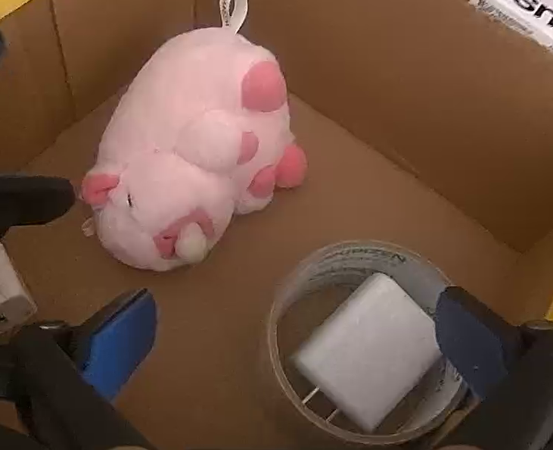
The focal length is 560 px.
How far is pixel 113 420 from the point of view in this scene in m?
0.068

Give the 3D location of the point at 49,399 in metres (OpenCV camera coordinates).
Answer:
(-0.031, 0.024, 0.070)

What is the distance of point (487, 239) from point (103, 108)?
0.718ft

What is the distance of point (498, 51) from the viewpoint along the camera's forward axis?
205mm

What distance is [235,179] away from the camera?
9.15 inches

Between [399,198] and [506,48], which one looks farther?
[399,198]

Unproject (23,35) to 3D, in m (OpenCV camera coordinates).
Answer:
(-0.109, -0.078, 0.215)

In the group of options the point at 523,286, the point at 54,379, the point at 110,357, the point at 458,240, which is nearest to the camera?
the point at 54,379

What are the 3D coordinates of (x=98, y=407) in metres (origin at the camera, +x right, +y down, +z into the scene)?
(-0.024, 0.025, 0.071)

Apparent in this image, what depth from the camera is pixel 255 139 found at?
0.228 meters

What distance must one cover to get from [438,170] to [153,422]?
0.183 meters

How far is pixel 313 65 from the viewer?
0.928 feet

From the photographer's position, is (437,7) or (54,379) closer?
(54,379)

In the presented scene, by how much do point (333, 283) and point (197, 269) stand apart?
0.066m

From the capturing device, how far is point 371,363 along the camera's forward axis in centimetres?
21.3

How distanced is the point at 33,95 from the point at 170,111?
0.079 m

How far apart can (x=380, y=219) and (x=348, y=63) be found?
0.080 m

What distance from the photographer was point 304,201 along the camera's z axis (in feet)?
0.942

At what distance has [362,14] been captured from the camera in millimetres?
237

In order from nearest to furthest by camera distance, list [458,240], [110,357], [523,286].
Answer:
[110,357] < [523,286] < [458,240]

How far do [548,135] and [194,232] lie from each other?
0.499 ft

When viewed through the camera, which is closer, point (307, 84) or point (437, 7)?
point (437, 7)

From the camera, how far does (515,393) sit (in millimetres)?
72
